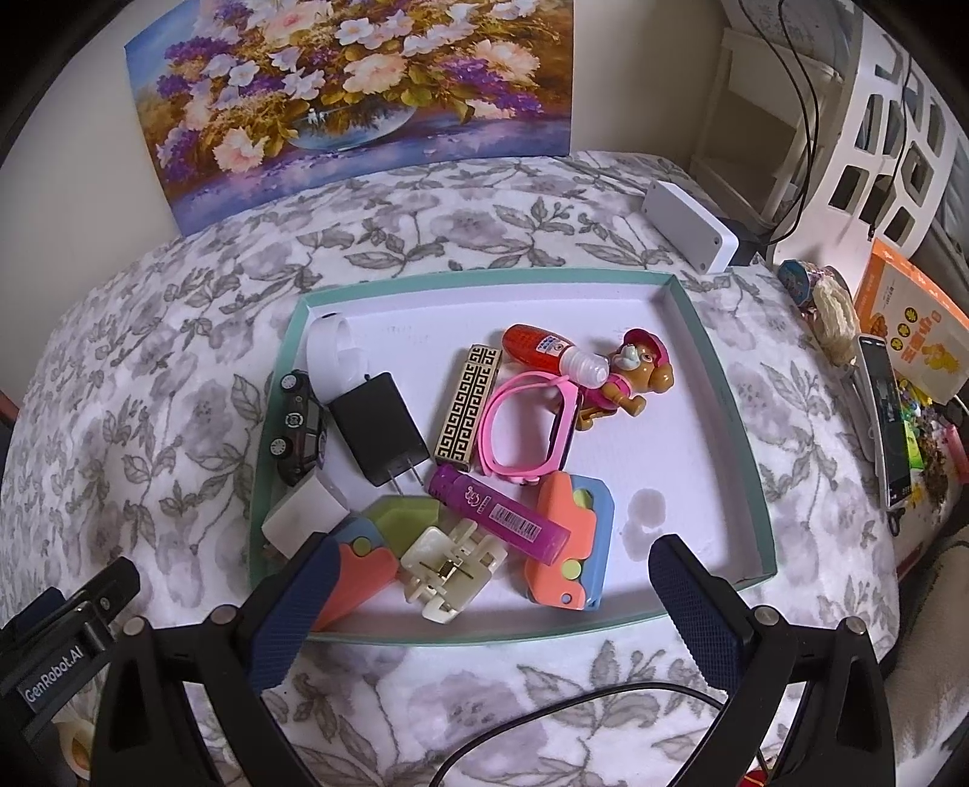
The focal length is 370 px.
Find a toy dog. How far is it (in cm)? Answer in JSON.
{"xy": [636, 379], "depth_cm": 20.8}
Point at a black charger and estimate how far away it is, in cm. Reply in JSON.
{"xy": [379, 427], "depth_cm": 19.6}
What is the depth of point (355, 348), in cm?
24.6
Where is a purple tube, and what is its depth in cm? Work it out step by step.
Position in the image: (497, 515)
Opposite edges: (486, 530), (506, 495)
Span in pixels = √((506 - 486)² + (530 - 495)²) = 40 px
Real span ≈ 2.0 cm
Distance = focal length · real span / span in pixels = 370 · 2.0 / 40 = 18.5 cm
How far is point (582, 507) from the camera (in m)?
0.183
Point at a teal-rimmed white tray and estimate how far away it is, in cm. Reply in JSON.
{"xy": [751, 473], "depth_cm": 18.6}
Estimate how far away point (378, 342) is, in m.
0.257
